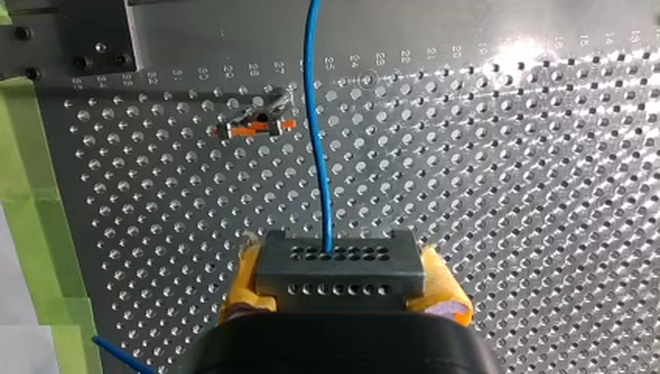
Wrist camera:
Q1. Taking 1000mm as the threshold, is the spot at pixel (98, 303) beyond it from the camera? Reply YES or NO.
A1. NO

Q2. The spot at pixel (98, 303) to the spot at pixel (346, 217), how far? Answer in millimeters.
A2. 237

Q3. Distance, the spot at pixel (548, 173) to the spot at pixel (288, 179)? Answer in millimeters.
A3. 220

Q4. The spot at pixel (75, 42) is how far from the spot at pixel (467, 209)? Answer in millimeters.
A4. 341

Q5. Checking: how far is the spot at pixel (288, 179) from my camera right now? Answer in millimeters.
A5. 395

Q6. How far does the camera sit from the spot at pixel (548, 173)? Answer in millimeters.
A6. 398

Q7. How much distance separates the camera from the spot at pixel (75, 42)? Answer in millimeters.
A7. 358

